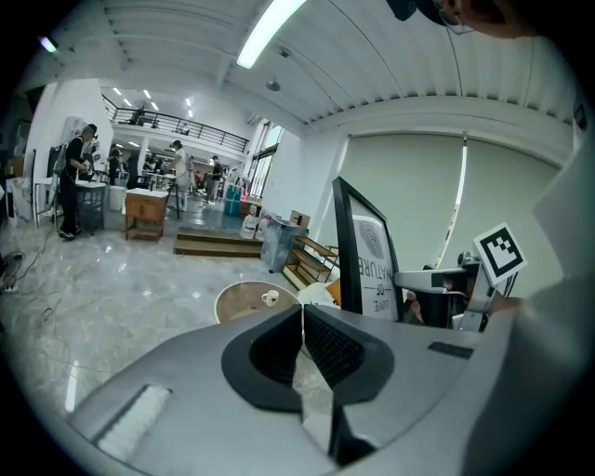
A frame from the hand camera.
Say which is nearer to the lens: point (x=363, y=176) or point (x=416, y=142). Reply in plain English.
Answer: It's point (x=416, y=142).
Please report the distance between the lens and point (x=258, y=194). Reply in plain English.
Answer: It's roughly 5.20 meters from the lens.
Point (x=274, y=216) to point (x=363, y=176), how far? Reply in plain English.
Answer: roughly 1.99 meters
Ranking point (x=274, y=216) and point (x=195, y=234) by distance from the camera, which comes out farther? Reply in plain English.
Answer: The more distant is point (x=274, y=216).
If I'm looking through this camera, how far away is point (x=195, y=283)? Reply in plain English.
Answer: It's 1.36 meters away.
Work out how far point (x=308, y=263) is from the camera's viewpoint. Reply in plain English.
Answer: About 1.85 meters.
